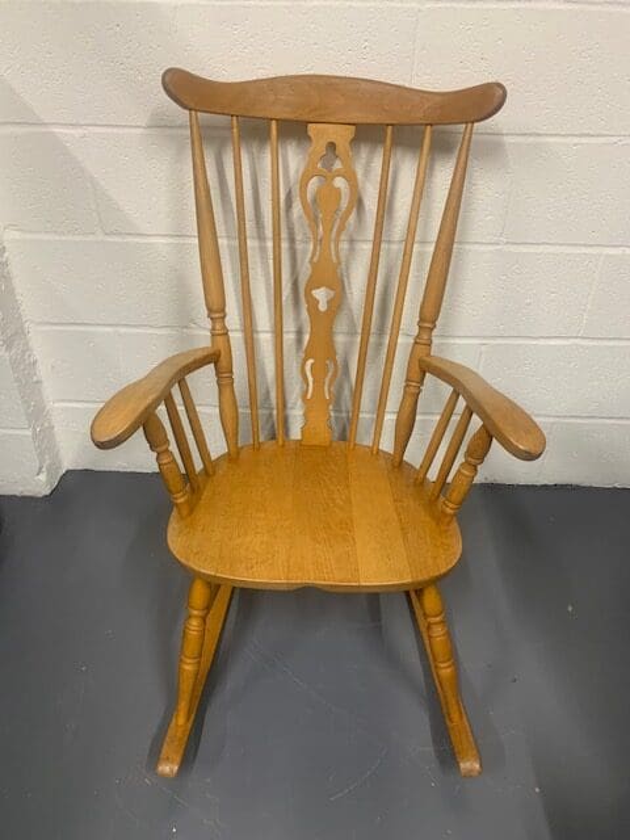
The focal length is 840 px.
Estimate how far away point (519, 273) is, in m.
1.64
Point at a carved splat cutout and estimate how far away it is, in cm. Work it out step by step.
Location: (326, 268)
Edges: (315, 444), (331, 126)
Apparent size = sqrt((331 - 315)^2 + (444 - 126)^2) = 318 px
Real size ≈ 55.6 cm
Distance = focal length * real size / apparent size = 840 * 55.6 / 318 = 146.9 cm
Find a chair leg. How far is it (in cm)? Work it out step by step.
Location: (194, 664)
Edges: (168, 775), (213, 586)
Apparent size = sqrt((213 - 168)^2 + (775 - 586)^2) = 194 px
Real size ≈ 32.2 cm
Distance = focal length * real size / apparent size = 840 * 32.2 / 194 = 139.4 cm
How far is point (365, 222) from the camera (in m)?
1.57
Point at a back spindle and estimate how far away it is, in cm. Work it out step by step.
Location: (214, 289)
Edges: (193, 110), (235, 454)
Apparent size = sqrt((235 - 193)^2 + (454 - 110)^2) = 347 px
Real size ≈ 58.0 cm
Distance = focal length * real size / apparent size = 840 * 58.0 / 347 = 140.4 cm
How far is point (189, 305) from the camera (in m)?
1.69
